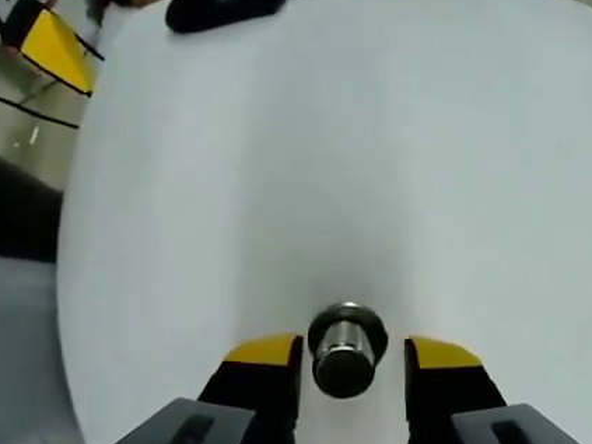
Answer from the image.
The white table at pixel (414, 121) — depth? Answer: 16.0 centimeters.
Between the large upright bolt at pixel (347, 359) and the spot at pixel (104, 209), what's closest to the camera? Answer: The large upright bolt at pixel (347, 359).
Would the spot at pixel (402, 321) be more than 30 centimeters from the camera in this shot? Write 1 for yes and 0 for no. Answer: 0
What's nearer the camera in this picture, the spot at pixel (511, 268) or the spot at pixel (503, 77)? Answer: The spot at pixel (511, 268).
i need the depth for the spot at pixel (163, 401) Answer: 15.1 centimeters.
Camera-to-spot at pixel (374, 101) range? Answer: 16.7 centimeters.
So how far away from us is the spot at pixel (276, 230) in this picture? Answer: 16.0 centimeters.
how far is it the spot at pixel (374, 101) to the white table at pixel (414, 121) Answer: 2.8 centimeters.
